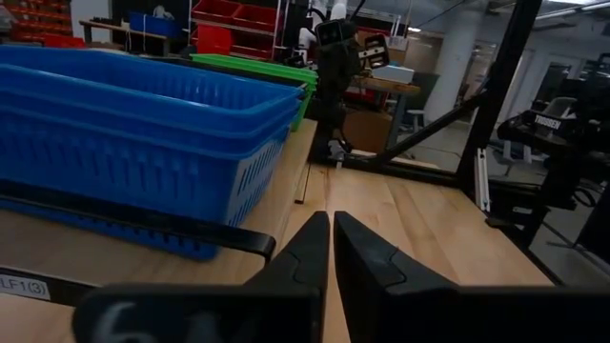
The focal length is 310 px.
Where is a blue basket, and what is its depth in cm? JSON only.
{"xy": [145, 23], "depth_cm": 418.2}
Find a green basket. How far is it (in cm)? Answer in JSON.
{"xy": [249, 67], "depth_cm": 37.3}
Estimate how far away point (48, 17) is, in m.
3.844
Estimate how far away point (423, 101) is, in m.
3.762
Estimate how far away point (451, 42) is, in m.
4.663
